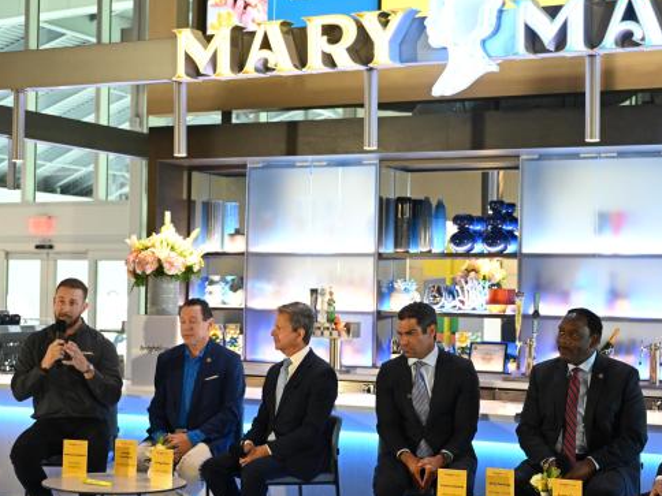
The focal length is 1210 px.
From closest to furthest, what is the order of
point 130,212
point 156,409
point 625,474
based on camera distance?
point 625,474
point 156,409
point 130,212

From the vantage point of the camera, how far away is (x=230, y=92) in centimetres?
856

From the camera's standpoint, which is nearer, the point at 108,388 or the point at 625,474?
the point at 625,474

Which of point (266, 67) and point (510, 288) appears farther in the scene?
point (510, 288)

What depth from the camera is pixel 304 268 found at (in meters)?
8.28

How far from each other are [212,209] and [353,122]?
1297mm

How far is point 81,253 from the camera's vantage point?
553 inches

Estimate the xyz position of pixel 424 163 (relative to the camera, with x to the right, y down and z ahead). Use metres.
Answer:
(0.62, -0.56, 7.98)

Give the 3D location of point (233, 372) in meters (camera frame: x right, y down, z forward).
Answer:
(-0.47, 0.60, 5.89)

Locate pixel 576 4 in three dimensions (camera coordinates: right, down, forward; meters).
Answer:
(1.08, -1.07, 5.32)

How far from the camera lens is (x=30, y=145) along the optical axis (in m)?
14.4

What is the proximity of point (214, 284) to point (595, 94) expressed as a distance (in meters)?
3.94

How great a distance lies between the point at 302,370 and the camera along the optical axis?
5.68m

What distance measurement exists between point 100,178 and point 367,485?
8373 mm

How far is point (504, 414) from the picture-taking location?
578 cm

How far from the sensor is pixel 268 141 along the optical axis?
8.17 meters

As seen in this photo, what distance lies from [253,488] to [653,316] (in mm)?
3007

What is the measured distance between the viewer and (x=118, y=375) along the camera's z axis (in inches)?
246

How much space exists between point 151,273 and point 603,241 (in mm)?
2801

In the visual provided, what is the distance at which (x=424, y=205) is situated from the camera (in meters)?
7.95

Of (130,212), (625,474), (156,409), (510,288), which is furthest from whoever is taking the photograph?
(130,212)

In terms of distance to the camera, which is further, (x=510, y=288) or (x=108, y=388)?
(x=510, y=288)

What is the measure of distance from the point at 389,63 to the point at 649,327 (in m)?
2.70
